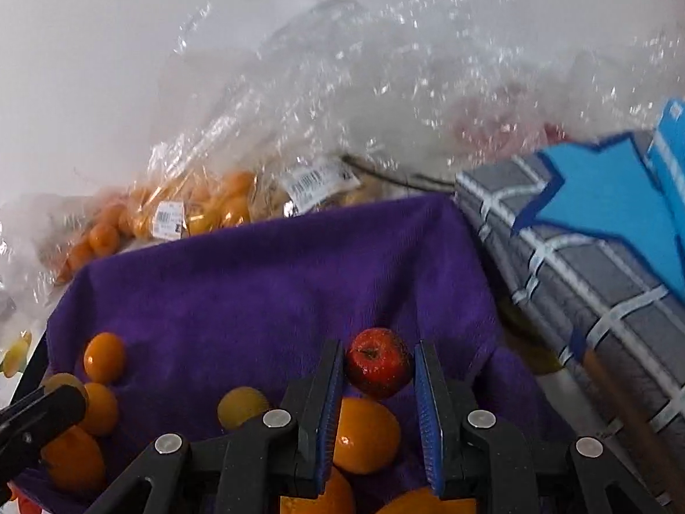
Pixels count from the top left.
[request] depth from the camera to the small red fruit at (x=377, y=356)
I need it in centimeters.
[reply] It's about 11.3 centimeters away.
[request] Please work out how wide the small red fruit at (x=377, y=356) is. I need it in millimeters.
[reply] Around 23 millimeters across.
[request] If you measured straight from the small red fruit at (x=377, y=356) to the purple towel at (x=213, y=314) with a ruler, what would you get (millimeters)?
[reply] It's about 155 millimeters.
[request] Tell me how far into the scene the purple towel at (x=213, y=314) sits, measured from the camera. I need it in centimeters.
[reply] I'd say 22.1 centimeters.
